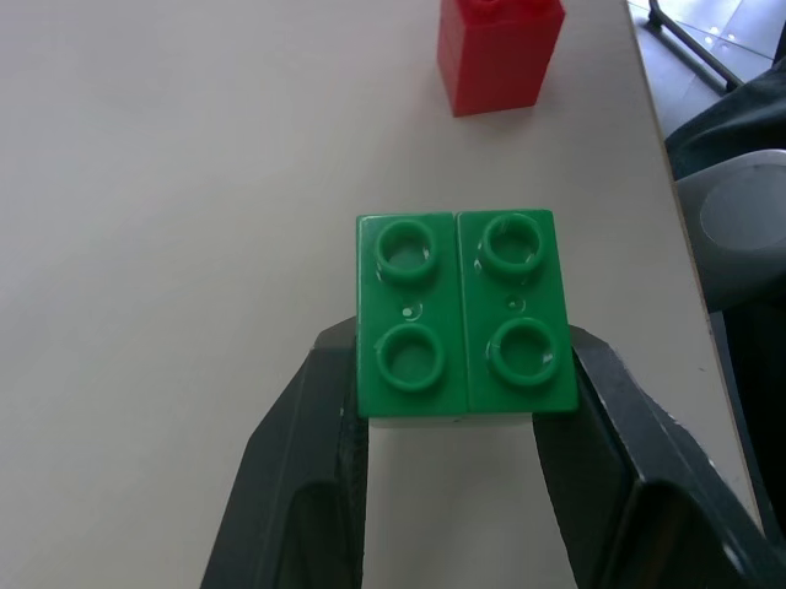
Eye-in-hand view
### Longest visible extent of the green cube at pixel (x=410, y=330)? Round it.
3 centimetres

